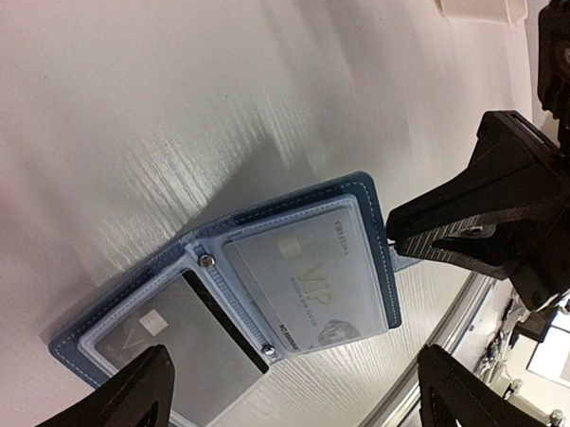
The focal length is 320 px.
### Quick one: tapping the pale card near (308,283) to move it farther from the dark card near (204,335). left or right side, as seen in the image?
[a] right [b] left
b

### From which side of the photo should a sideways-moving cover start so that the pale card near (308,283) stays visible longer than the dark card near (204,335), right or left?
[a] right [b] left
b

